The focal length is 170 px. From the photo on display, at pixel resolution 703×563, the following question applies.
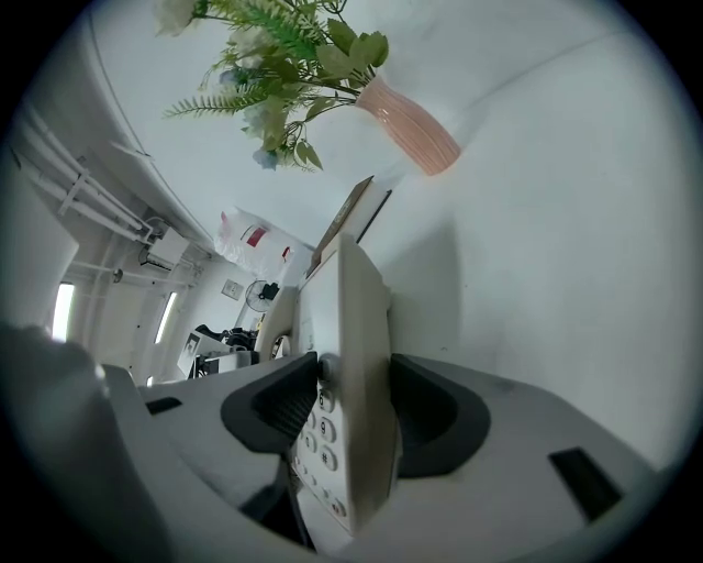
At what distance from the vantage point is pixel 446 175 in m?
0.164

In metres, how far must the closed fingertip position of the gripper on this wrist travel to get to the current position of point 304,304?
0.052

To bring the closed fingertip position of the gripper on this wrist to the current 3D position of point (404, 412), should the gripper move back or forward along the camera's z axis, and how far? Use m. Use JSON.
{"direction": "back", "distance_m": 0.036}

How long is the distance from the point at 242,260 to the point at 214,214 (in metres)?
0.714

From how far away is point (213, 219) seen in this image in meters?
1.287

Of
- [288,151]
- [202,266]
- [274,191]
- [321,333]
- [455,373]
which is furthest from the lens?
[202,266]

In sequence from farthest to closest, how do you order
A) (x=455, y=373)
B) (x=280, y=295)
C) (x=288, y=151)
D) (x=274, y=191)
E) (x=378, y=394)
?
1. (x=274, y=191)
2. (x=288, y=151)
3. (x=280, y=295)
4. (x=378, y=394)
5. (x=455, y=373)

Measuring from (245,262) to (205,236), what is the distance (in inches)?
98.07

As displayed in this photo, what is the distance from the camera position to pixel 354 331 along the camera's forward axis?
0.091 metres

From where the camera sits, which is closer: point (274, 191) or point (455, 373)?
point (455, 373)

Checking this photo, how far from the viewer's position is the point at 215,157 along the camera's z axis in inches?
19.12

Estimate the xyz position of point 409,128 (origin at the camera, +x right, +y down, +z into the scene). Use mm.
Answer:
(64, -164, 145)

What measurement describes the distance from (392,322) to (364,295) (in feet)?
0.179

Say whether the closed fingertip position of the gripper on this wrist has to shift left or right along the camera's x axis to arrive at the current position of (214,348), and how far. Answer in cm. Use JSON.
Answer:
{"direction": "left", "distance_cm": 20.0}

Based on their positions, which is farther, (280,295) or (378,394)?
(280,295)

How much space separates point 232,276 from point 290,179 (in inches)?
214.00

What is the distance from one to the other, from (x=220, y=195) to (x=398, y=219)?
111.1 centimetres

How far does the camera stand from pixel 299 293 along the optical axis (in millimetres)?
153

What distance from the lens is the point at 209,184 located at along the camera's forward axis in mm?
705

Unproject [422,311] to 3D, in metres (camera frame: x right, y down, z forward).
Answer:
(0.054, 0.028, 0.119)

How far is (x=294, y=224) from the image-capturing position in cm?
84.0

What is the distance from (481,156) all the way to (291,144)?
253 millimetres

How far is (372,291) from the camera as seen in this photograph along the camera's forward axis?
0.110 m

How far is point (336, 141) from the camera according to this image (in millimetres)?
335

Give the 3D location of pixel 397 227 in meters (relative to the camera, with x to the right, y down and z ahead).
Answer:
(0.061, -0.064, 0.214)

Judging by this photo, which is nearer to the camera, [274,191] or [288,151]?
[288,151]

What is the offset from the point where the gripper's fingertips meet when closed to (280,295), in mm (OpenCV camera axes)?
(-66, -32, 54)
